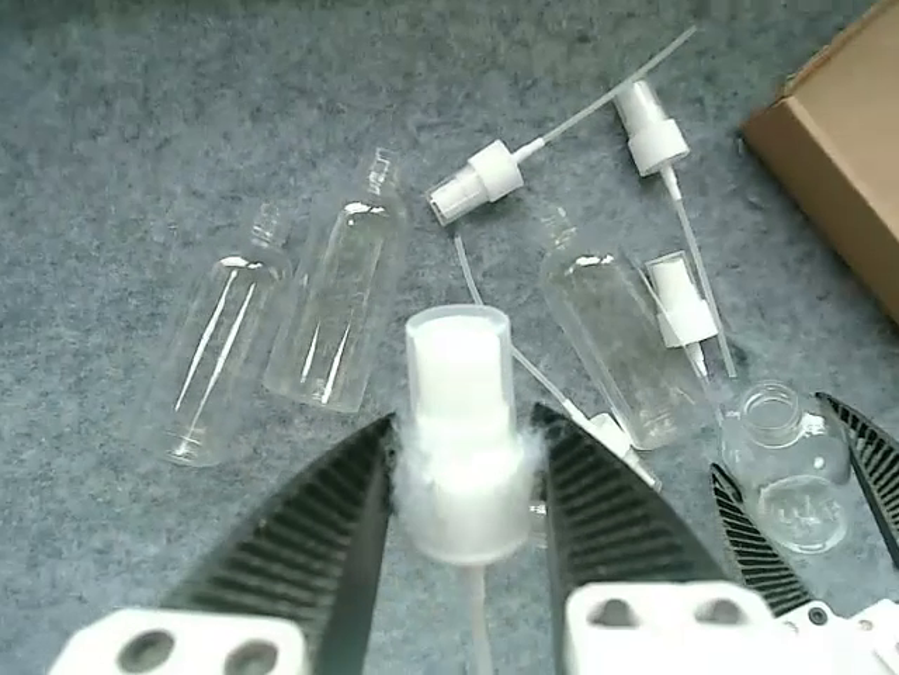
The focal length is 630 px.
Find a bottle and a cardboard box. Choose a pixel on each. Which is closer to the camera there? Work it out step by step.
Bottle: pixel (329, 336), depth ≈ 29.4 cm
Cardboard box: pixel (857, 182), depth ≈ 26.4 cm
Compare the depths: 26.4 < 29.4
Answer: cardboard box
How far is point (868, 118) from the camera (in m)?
0.297
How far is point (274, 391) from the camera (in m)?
0.293
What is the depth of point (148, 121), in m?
0.290
